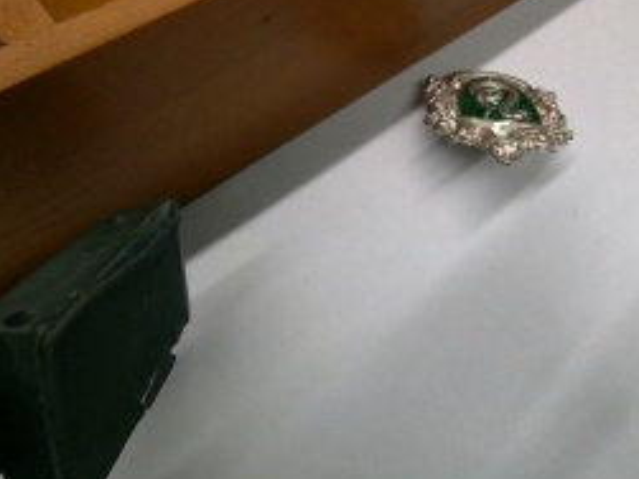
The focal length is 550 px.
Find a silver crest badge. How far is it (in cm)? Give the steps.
Pixel: (497, 115)
Edge pixels: (426, 87), (563, 142)
Apparent size = sqrt((563 - 426)^2 + (142 - 87)^2) = 148 px
Real size: about 3.5 cm
Depth = focal length * real size / apparent size = 550 * 3.5 / 148 = 13.0 cm
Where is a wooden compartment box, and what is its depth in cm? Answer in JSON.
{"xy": [100, 34], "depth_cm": 7.7}
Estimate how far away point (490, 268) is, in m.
0.119
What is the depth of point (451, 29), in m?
0.147
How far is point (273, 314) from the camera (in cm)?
11.0
